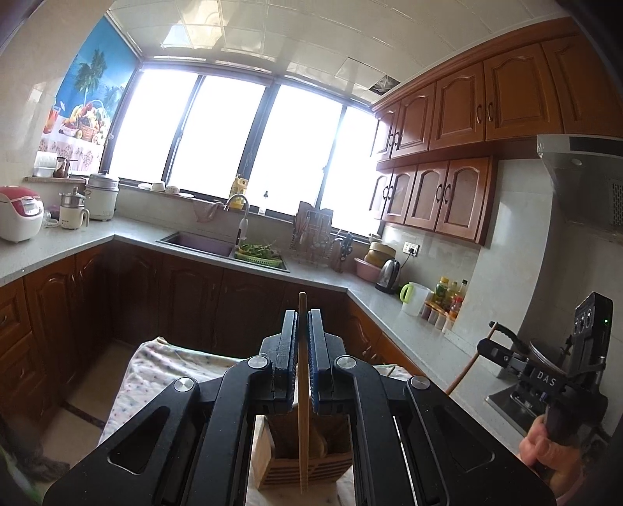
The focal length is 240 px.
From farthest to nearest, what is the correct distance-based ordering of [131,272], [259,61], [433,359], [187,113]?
[187,113] → [259,61] → [131,272] → [433,359]

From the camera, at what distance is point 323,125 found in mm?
1884

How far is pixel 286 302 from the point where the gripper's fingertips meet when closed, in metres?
1.234

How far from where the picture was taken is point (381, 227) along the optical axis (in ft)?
7.020

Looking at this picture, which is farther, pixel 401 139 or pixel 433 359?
pixel 401 139

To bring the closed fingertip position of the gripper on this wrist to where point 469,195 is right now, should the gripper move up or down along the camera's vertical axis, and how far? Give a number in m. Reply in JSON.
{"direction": "up", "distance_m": 0.321}

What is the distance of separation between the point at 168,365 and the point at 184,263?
825 mm

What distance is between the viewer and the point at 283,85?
5.624ft

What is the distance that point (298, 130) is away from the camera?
1859 millimetres

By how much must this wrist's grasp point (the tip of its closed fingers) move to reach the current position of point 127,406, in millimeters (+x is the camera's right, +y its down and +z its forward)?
(-317, 243, 158)

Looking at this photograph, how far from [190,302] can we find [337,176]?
153.8 centimetres

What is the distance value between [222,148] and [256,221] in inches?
28.05

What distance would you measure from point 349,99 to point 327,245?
1361 mm

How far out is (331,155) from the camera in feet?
6.330

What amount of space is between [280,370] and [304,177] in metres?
1.995

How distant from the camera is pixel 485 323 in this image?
745 millimetres

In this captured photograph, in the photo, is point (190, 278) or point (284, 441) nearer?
point (284, 441)

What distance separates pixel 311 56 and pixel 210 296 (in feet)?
5.768

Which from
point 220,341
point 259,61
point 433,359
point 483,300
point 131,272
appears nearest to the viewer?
point 433,359

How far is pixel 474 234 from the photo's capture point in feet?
2.801

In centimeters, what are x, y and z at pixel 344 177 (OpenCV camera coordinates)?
(39.6, -68.4, 201.4)

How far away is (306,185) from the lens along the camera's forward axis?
1960mm

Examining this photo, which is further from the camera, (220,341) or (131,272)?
(220,341)

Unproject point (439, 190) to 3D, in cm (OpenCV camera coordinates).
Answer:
(76.2, -35.4, 111.6)

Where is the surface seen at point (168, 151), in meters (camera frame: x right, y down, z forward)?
(-1.110, -0.880, 1.674)

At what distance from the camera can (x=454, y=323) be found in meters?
0.912

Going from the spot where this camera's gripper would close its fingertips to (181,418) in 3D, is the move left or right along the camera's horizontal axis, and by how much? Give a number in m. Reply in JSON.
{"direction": "left", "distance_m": 0.030}
